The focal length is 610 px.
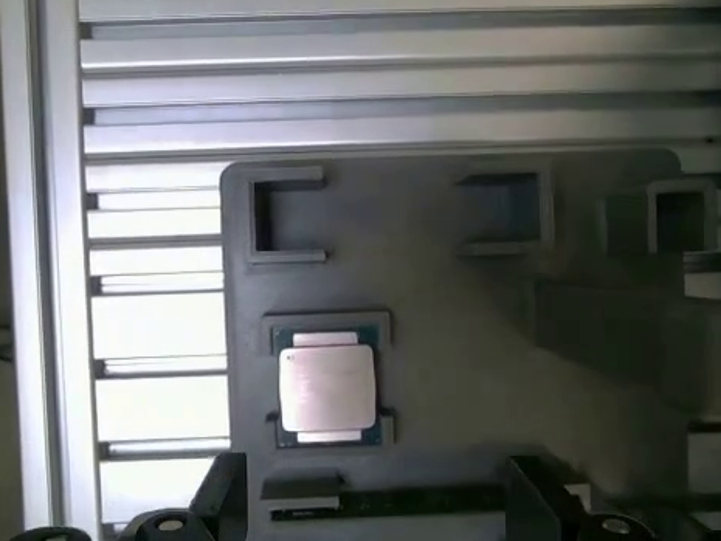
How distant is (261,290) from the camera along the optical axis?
0.276 metres

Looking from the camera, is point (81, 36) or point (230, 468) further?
point (81, 36)

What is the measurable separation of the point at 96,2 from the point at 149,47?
32mm

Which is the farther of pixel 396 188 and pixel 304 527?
pixel 396 188

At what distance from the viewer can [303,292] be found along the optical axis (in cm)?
27.8

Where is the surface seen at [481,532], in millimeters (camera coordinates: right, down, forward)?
(56, 121, 283)

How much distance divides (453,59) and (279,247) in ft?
0.391

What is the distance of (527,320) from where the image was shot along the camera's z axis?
0.286 m

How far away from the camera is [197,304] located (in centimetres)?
28.1

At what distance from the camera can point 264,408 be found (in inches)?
10.84

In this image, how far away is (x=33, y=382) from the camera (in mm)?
274

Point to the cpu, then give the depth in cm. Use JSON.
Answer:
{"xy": [327, 392], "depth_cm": 26.4}

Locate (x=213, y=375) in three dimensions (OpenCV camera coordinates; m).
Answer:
(-0.069, 0.049, 0.282)

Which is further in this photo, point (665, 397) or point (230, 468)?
point (665, 397)

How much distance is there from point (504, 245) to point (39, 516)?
0.245m

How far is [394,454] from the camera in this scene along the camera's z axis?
0.283m

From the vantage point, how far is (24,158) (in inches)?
10.73

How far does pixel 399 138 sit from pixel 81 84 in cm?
15.0
